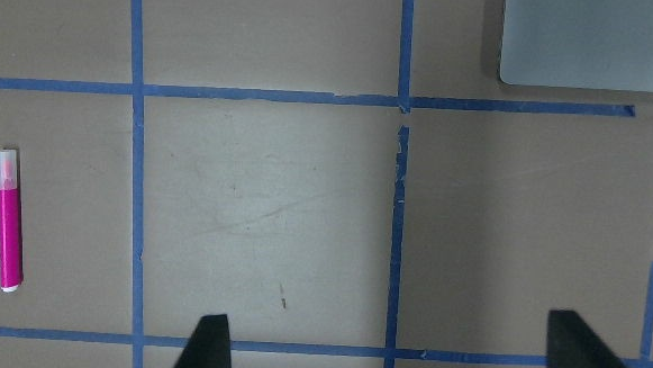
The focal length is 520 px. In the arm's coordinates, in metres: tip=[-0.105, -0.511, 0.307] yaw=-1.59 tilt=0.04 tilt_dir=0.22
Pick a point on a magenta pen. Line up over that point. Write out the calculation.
Magenta pen: at (8, 189)
Going straight down, the gripper lands at: (364, 171)
Gap right in the picture ≈ -0.325 m
Gap up in the picture ≈ -0.009 m
Picture right, in the arm's axes = (cos(yaw), sin(yaw)) = (cos(-1.59), sin(-1.59)) = (-0.019, -1.000)
Picture up, in the arm's axes = (-sin(yaw), cos(yaw)) = (1.000, -0.019)
Move = gap right × picture right + gap up × picture up = -0.325 × (-0.019, -1.000) + (-0.009) × (1.000, -0.019) = (-0.003, 0.325) m
Target = tip + move = (-0.105, -0.511) + (-0.003, 0.325) = (-0.108, -0.186) m
Distance to move = √((-0.003)² + 0.325²) = 0.325 m
Lined up to begin with (within 0.02 m)? 0.325 ≥ 0.02, so no
